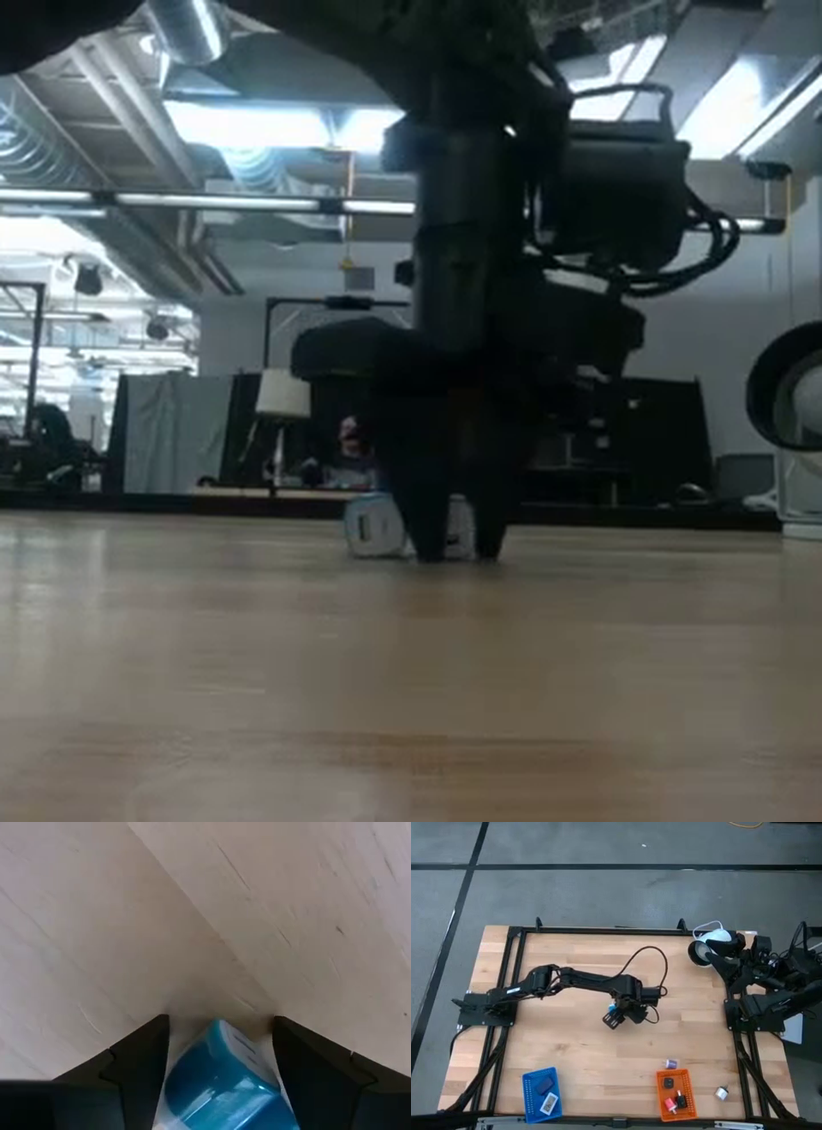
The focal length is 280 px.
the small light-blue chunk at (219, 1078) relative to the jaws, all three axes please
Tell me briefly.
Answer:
Move the gripper 2mm left, 5mm down and 24mm back.
